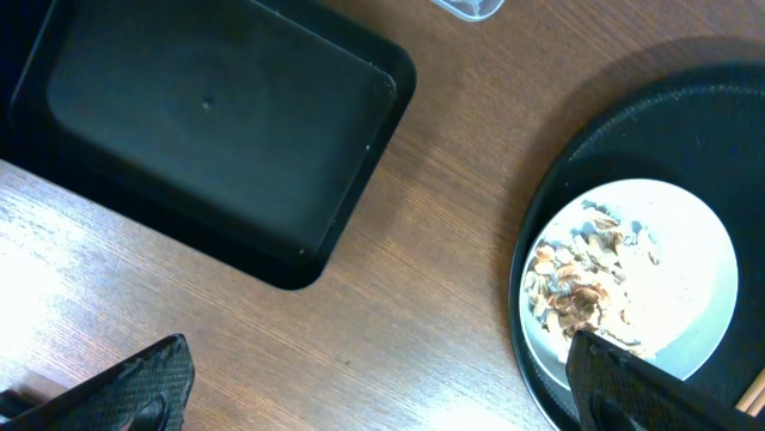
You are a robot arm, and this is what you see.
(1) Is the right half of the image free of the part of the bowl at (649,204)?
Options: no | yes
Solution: no
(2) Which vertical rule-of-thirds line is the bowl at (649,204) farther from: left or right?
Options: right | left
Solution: left
